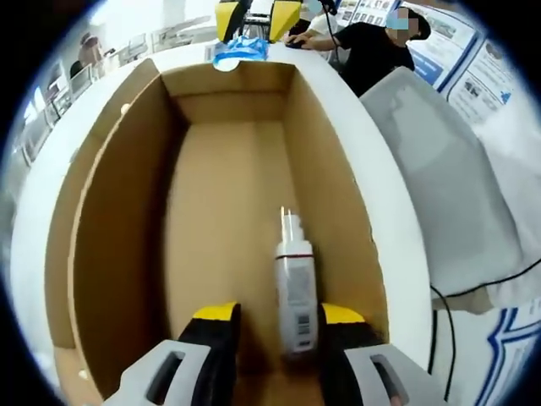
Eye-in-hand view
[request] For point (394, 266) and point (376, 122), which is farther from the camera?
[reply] point (376, 122)
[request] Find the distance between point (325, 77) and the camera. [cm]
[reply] 34.0
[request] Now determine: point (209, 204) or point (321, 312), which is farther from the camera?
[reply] point (209, 204)
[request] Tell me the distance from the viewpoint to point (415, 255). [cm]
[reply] 18.2
